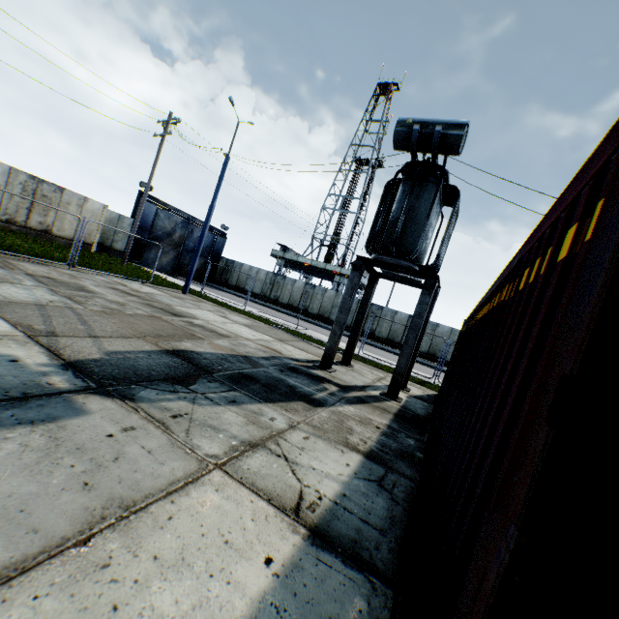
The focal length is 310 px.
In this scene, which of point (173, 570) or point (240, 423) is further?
point (240, 423)

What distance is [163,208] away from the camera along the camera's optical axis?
28016 millimetres

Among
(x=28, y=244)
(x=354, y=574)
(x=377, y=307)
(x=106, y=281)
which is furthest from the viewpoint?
(x=377, y=307)

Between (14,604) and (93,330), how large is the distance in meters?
5.40

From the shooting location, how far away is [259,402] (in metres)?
5.20

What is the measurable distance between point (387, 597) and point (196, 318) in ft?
32.6

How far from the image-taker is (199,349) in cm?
718

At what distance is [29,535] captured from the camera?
6.25 ft

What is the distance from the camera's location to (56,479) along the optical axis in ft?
7.79

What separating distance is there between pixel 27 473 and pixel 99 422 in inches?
36.0

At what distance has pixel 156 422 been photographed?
3.60m

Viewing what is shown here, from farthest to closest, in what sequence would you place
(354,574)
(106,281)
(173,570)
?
(106,281), (354,574), (173,570)

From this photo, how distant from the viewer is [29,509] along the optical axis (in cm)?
207

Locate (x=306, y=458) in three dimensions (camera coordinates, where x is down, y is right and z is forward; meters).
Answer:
(1.88, -0.04, 3.89)

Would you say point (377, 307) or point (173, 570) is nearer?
point (173, 570)

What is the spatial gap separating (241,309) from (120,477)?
52.4ft

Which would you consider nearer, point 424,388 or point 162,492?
point 162,492

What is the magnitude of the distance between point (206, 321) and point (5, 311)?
228 inches

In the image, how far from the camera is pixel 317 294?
31.8 m

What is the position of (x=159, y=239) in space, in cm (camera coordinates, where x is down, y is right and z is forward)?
(-650, -1395, 2870)

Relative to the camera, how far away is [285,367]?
823 centimetres

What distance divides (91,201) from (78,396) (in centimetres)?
2140

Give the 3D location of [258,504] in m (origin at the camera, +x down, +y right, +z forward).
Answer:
(1.78, -0.46, 2.82)
